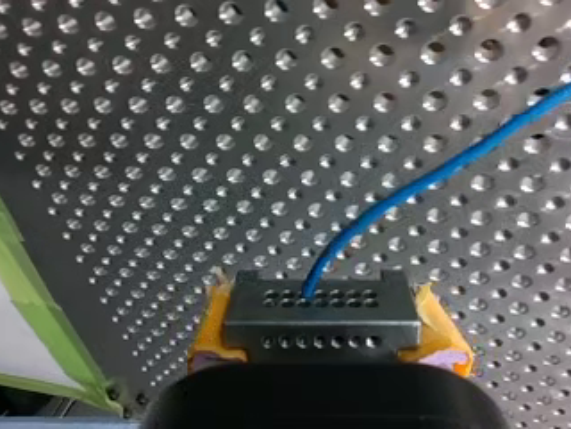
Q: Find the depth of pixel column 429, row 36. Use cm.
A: 20.3 cm.
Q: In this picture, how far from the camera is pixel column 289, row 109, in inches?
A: 9.5 in.
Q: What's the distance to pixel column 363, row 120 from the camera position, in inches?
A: 9.3 in.
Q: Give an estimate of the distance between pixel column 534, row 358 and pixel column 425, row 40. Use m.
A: 0.194 m.
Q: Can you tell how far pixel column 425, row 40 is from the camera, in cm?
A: 20.4 cm.
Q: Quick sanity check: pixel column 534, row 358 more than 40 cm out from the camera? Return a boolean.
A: False
